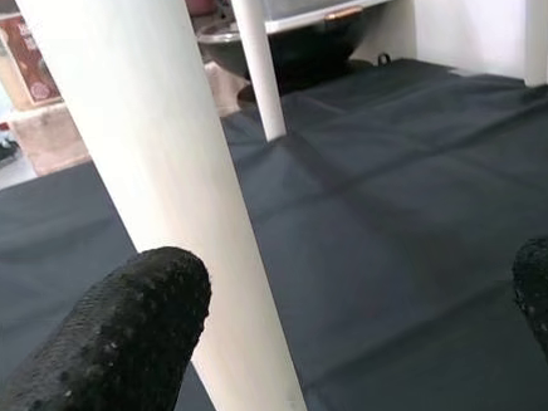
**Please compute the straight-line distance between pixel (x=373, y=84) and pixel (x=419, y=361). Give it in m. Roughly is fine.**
Straight line: 0.65 m.

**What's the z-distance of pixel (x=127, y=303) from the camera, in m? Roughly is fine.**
The depth is 0.08 m.

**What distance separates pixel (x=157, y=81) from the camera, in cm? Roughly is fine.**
The camera is 12 cm from pixel (x=157, y=81).

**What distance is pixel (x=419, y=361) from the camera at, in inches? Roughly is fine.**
About 13 in.

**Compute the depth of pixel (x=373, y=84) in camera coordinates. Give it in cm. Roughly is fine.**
89 cm from the camera.

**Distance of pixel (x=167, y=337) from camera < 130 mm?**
Yes

